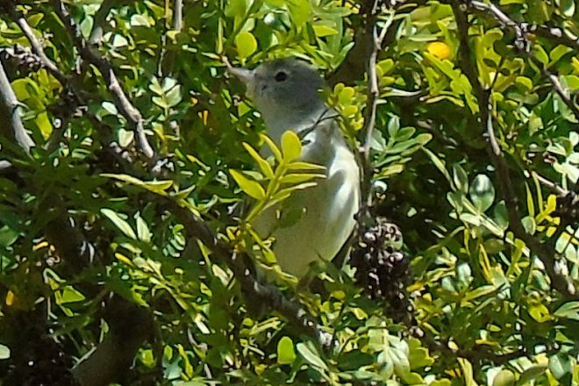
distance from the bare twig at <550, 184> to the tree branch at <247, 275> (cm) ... 11.0
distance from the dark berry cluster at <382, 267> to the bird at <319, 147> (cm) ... 17.0
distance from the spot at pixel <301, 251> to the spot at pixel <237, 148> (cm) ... 15.0
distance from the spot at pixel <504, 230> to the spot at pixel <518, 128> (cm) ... 6.3
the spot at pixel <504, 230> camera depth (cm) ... 60.6
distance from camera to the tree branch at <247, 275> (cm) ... 57.1
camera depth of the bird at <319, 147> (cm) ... 73.8
